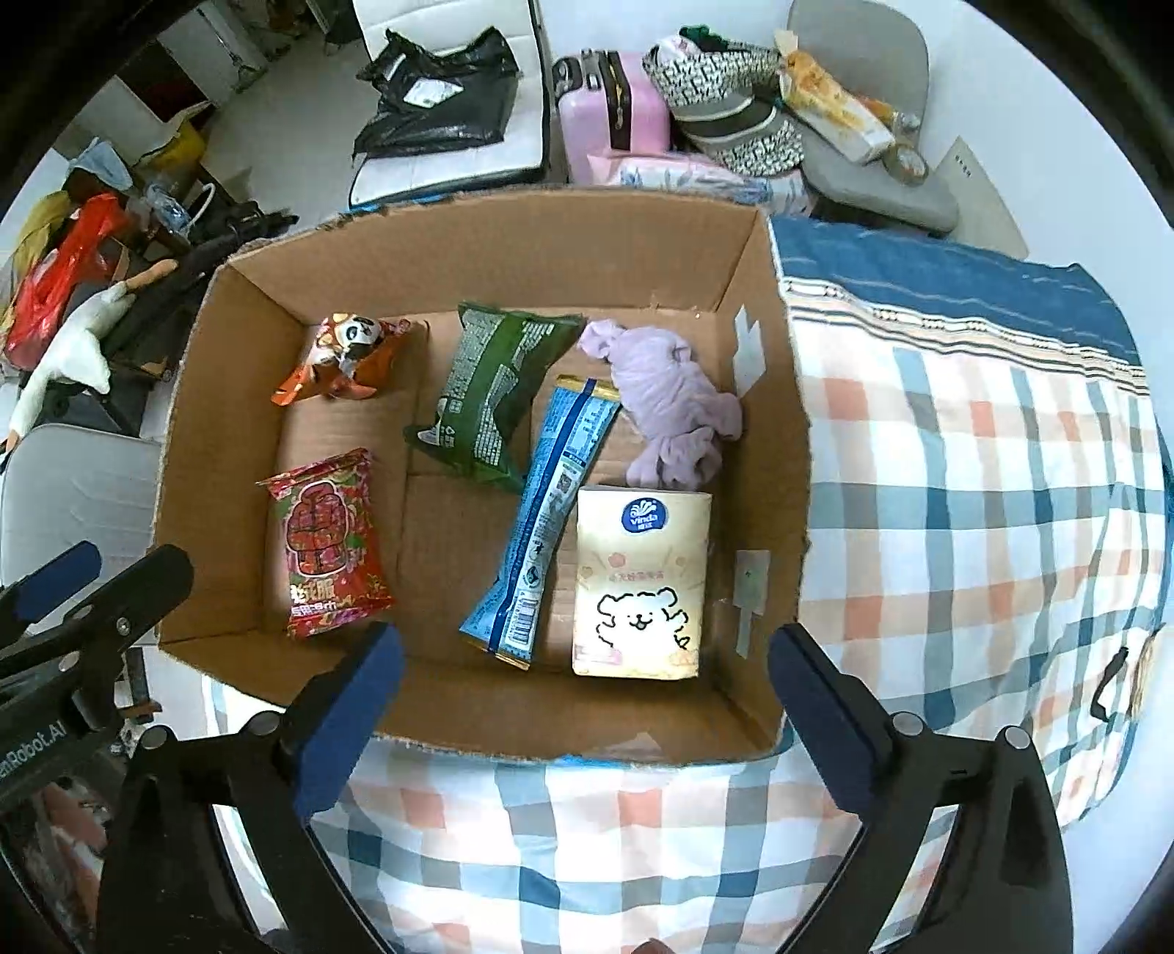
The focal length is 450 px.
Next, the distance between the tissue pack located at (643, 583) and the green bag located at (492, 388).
Approximately 12.6 cm.

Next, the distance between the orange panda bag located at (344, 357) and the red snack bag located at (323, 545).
Approximately 11.4 cm.

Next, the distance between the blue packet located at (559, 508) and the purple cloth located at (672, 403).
Approximately 8.2 cm.

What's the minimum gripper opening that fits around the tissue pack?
Approximately 6.1 cm.

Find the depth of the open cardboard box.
Approximately 18.4 cm.

